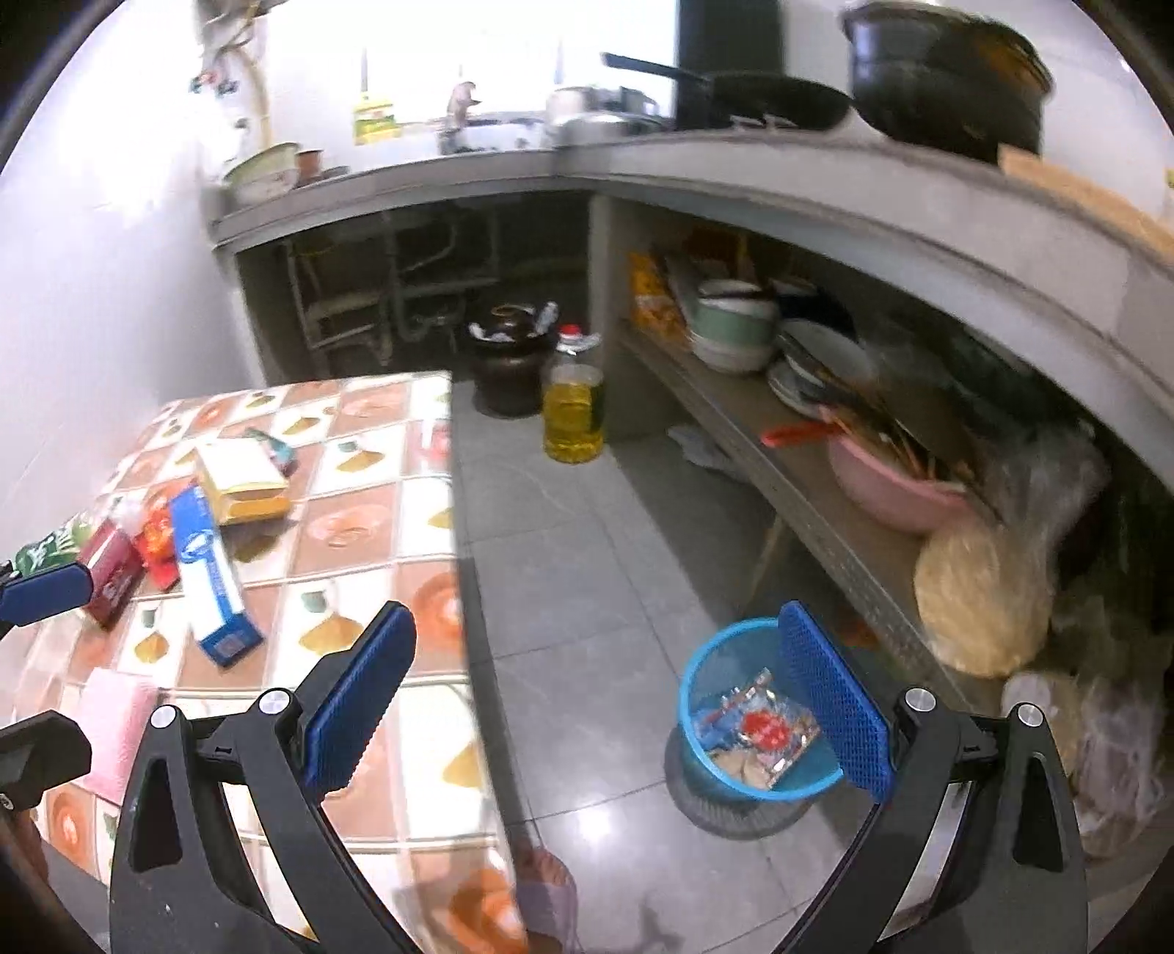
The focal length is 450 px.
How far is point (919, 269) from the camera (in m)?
0.253
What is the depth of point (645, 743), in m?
0.624
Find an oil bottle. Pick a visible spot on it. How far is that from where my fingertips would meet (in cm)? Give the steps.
Where the fingertips would meet: at (605, 607), depth ≈ 12.9 cm
Oil bottle: at (572, 398), depth ≈ 108.2 cm
Ahead = object depth - fingertip depth = 108.2 - 12.9 = 95.3 cm
Right of the fingertips ≈ -7.1 cm
Down from the fingertips ≈ -24.1 cm
Distance = √(ahead² + right² + down²) = √(95.3² + (-7.1)² + (-24.1)²) = 98.6 cm
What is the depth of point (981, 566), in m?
0.330
